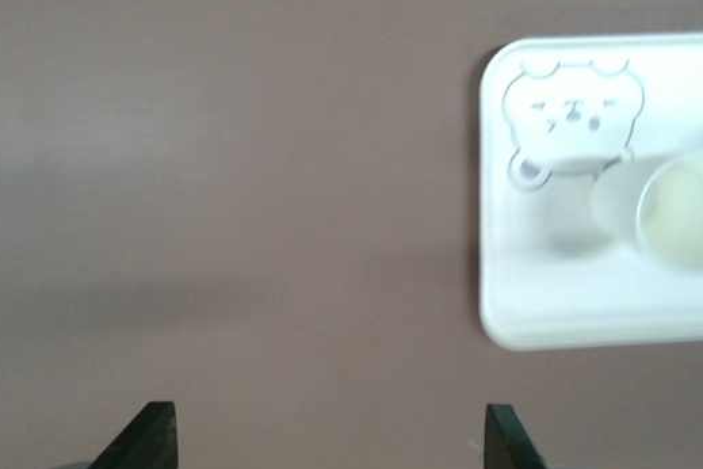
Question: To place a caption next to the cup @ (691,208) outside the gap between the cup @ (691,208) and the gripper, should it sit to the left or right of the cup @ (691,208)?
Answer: right

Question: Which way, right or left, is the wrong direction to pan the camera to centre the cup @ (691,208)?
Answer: left

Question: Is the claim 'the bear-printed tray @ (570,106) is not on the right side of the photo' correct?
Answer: no

